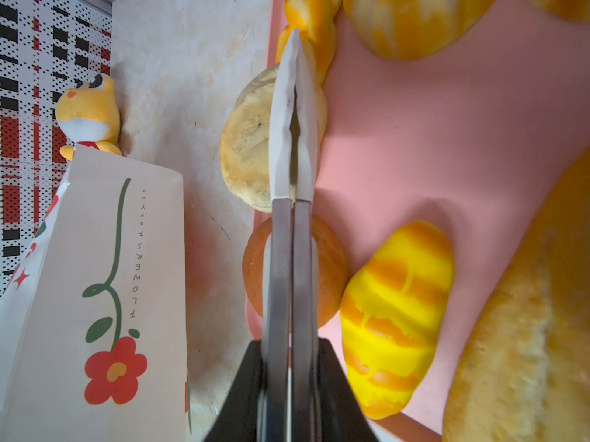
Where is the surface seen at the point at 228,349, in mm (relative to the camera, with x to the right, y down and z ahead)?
(-81, 144, 297)

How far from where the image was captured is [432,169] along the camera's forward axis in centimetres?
16.7

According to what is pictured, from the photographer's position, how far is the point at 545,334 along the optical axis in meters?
0.109

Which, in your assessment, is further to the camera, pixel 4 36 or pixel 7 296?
pixel 4 36

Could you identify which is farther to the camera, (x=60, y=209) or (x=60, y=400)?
(x=60, y=209)

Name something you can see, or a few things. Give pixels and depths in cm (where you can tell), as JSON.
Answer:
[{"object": "brown bun", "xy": [326, 275], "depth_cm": 17.9}, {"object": "pale bun", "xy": [250, 146]}, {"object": "pink tray", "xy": [422, 133], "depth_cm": 16.9}, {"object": "long loaf", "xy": [556, 306], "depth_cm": 10.6}, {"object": "yellow croissant", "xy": [395, 318], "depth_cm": 15.2}]

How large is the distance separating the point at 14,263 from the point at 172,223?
46.7cm

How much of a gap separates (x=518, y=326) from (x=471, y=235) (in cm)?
5.6

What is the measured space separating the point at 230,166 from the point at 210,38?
0.247m

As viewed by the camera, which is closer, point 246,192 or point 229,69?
point 246,192

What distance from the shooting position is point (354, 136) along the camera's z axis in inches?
7.69

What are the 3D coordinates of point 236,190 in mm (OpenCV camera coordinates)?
(-34, -17, 144)

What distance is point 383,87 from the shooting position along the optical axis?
182mm

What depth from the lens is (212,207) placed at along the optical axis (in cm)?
30.3

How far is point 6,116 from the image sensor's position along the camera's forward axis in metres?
0.415

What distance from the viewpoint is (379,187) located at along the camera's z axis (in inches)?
7.34

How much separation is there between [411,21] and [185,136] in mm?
288

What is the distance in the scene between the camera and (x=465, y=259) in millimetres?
161
